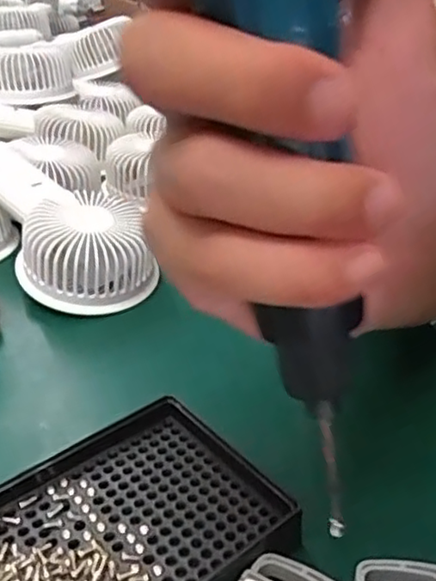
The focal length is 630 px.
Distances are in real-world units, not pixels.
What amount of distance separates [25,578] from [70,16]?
3.282ft

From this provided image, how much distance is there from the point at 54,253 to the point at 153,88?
26.4 cm

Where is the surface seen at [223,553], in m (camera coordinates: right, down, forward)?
(0.002, 0.101, 0.234)

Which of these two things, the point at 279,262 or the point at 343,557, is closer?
the point at 279,262

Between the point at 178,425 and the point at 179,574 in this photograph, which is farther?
the point at 178,425

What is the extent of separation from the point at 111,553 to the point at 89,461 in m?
0.050

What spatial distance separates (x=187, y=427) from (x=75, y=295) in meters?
0.136

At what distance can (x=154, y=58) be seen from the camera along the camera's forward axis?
0.456 feet

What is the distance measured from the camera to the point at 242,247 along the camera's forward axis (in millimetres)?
146

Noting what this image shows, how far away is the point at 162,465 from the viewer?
0.893 ft

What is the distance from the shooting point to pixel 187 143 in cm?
14.2

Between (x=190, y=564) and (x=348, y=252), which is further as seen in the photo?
(x=190, y=564)

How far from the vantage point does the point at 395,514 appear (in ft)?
0.990

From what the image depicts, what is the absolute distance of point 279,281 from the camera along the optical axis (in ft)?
0.484

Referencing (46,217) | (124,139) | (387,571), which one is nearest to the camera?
(387,571)

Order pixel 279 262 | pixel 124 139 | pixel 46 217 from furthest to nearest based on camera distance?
pixel 124 139 > pixel 46 217 > pixel 279 262

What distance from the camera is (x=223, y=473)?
0.268 meters

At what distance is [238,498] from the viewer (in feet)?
0.841

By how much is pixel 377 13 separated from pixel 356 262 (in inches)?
2.45

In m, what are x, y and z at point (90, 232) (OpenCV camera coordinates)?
(-0.078, -0.035, 0.392)

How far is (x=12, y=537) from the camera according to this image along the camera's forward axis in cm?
24.1

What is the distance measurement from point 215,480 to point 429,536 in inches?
4.47

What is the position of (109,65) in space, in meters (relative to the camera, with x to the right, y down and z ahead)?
(-0.113, -0.234, 0.684)
